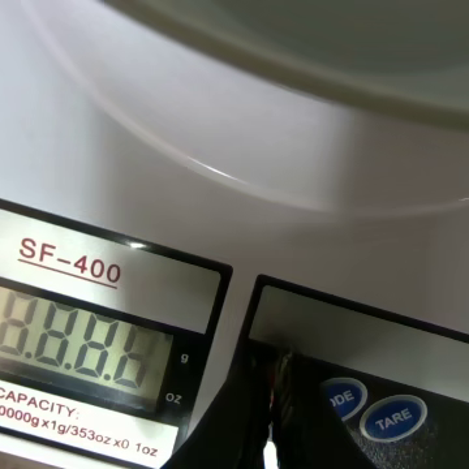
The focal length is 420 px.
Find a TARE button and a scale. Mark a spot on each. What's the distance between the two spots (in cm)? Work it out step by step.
TARE button: pixel (394, 417), depth ≈ 9.6 cm
Scale: pixel (159, 220), depth ≈ 8.9 cm
Gap in the image plane ≈ 6.8 cm
Depth gap = 9.6 − 8.9 = 0.7 cm
Distance = √(gap in the image plane² + depth gap²) = √(6.8² + 0.7²) = 6.8 cm
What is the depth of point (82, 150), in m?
0.09
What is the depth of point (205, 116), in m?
0.09
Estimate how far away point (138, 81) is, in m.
0.09
